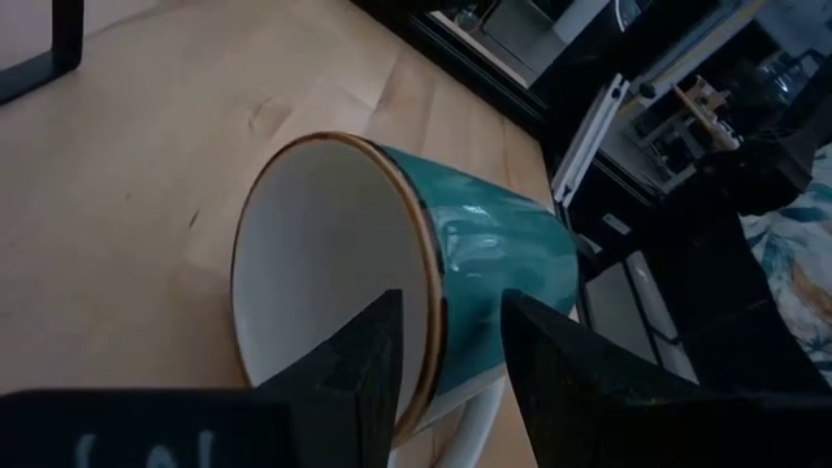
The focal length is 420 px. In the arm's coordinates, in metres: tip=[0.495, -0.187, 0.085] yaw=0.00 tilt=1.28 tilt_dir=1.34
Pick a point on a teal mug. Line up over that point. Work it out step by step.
Teal mug: pixel (368, 221)
Where the gripper would land: (458, 312)
Gap right in the image: about -0.026 m
Gap up in the image: about 0.024 m
Image right, in the arm's axes = (cos(yaw), sin(yaw)) = (cos(0.00), sin(0.00)) = (1.000, 0.000)
Image up, in the arm's axes = (-sin(yaw), cos(yaw)) = (0.000, 1.000)
Move = gap right * image right + gap up * image up = -0.026 * (1.000, 0.000) + 0.024 * (0.000, 1.000) = (-0.026, 0.024) m
New position = tip + move = (0.495, -0.187) + (-0.026, 0.024) = (0.469, -0.163) m
Length of the move = sqrt((-0.026)^2 + 0.024^2) = 0.035 m
Lined up before moving (within 0.02 m)? 0.035 >= 0.02, so no
